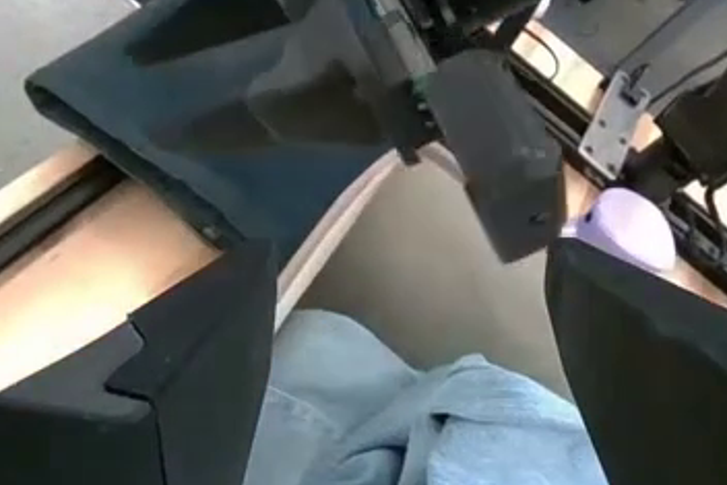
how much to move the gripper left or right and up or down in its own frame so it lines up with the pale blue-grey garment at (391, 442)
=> Right by 0.006 metres / down by 0.162 metres.
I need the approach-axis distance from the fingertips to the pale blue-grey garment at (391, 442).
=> Roughly 0.133 metres.
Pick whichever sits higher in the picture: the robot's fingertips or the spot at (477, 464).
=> The robot's fingertips.
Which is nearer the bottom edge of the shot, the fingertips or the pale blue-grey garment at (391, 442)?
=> The pale blue-grey garment at (391, 442).
